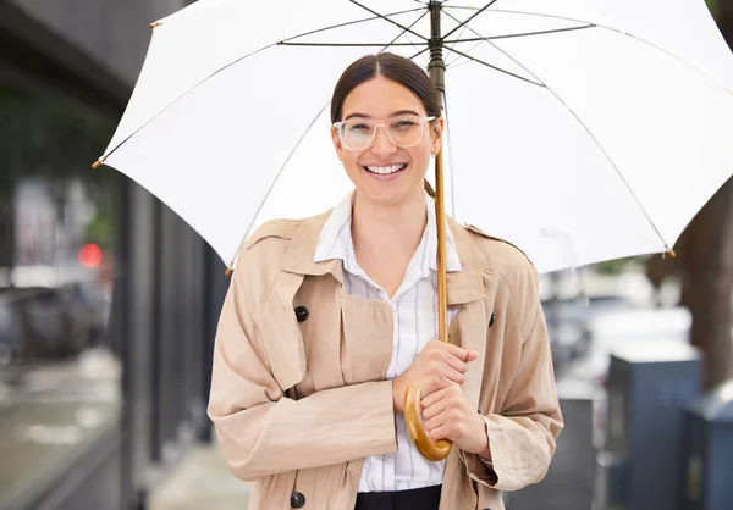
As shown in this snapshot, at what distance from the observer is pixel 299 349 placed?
1.86m

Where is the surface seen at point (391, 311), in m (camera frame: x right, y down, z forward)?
(0.06, 0.13, 1.89)

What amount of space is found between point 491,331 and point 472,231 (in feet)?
0.85

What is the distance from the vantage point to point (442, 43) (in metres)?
2.16

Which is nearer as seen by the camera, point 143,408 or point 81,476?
point 81,476

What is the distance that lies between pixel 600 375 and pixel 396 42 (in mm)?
9038

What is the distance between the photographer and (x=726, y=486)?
156 inches

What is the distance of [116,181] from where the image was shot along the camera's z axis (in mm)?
6477

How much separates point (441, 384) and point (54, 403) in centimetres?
414

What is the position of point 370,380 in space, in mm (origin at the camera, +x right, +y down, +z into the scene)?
(9, 277, 1903)

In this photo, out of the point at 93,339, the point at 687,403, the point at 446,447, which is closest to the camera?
the point at 446,447

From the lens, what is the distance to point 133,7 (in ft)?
17.9

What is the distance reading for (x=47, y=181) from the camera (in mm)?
5254

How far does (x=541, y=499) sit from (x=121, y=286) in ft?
12.5

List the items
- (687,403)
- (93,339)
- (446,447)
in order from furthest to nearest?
(93,339) > (687,403) > (446,447)

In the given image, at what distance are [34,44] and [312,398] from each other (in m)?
2.69

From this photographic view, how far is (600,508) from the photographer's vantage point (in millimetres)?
5312

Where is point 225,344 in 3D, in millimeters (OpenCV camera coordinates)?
(-311, 198, 1893)

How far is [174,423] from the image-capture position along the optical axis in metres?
8.29

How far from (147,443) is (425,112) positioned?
601cm

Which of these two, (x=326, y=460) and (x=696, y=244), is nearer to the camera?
(x=326, y=460)

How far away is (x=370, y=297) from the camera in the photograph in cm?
196
